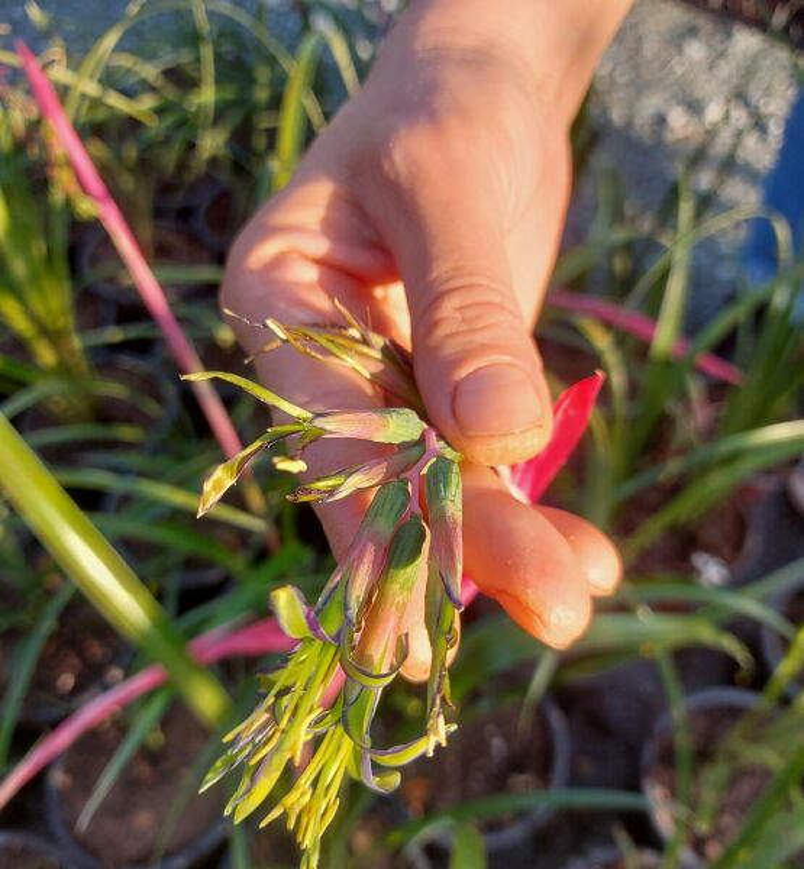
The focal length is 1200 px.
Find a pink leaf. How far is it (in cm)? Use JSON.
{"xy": [128, 249], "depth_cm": 30.3}
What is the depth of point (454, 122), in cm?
30.1
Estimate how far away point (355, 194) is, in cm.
30.9
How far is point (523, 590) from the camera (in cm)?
23.1
